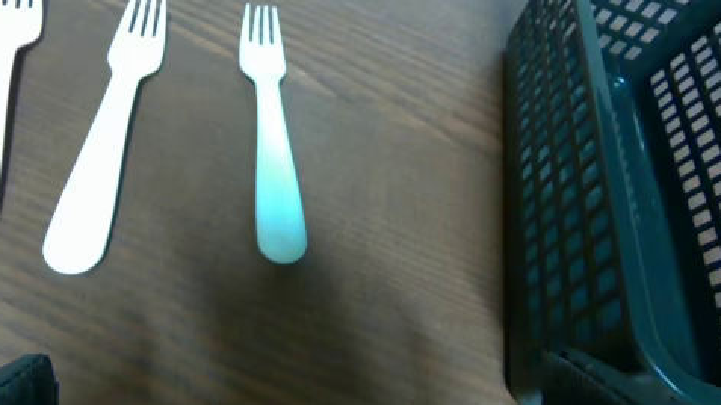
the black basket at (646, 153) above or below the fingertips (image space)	above
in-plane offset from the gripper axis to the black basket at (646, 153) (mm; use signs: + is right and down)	[+218, +38]
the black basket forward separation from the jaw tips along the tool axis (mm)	225
